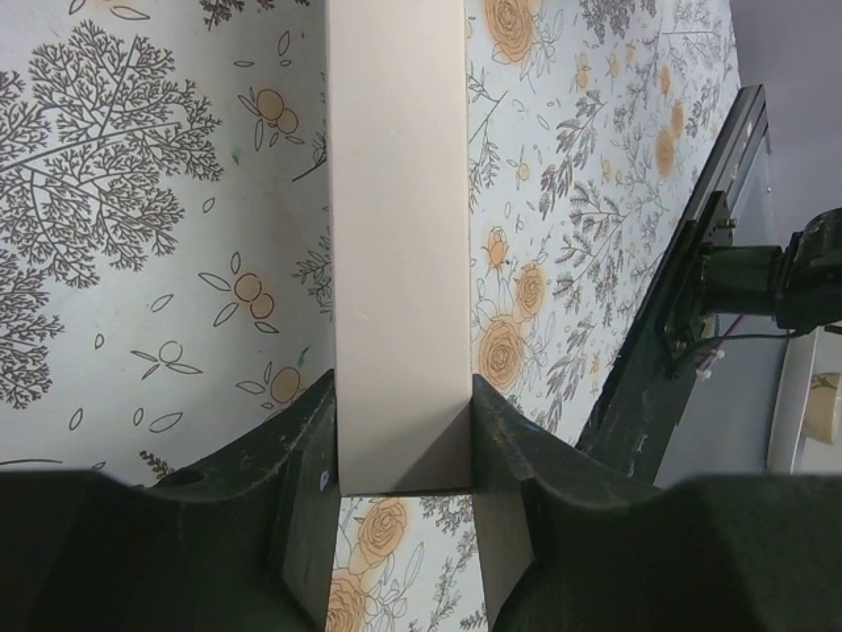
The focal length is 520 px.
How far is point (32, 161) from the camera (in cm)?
12.6
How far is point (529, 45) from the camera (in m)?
0.271
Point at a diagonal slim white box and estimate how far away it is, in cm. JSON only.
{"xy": [396, 79], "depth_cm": 11.6}
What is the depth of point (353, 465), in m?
0.119
